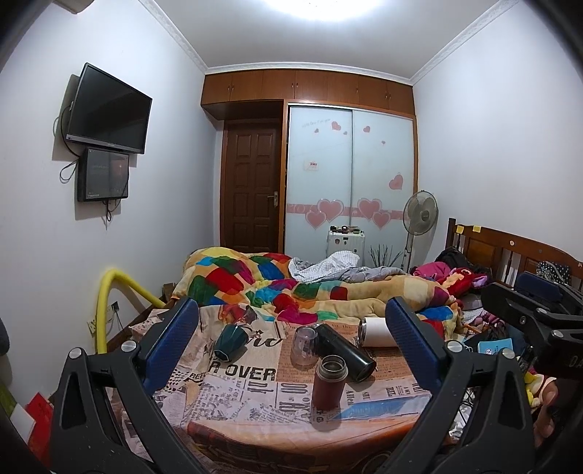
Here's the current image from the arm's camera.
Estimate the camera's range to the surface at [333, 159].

2.297 m

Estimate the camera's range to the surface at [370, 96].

2.114 m

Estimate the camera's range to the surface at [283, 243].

2.453 m

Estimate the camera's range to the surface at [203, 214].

2.683 m

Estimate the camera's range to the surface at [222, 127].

2.839 m

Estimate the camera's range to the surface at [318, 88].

2.122 m

